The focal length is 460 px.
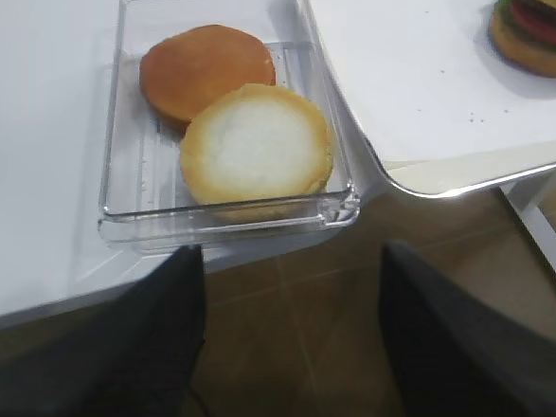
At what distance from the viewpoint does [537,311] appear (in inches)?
42.97

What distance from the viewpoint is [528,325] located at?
107.9cm

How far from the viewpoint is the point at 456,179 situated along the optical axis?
295 mm

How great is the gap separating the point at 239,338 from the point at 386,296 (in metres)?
1.03

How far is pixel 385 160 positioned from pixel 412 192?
41 mm

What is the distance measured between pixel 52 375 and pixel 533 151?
0.33 m

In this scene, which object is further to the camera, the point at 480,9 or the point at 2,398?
the point at 480,9

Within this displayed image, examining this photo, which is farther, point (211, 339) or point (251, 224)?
point (211, 339)

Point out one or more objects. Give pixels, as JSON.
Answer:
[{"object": "clear plastic tub", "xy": [134, 160]}]

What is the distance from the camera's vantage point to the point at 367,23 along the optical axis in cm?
38.4

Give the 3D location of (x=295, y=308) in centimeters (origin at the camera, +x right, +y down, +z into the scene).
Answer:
(4.3, 23.8, 111.9)

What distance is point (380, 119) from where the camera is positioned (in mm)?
331

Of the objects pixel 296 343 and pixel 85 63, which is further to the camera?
pixel 296 343

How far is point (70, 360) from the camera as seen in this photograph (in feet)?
0.22

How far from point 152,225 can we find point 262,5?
23.2cm

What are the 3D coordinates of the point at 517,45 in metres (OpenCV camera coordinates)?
(0.183, -0.125, 0.348)

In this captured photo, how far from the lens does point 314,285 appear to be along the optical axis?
1144 mm

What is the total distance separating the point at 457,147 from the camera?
1.041ft
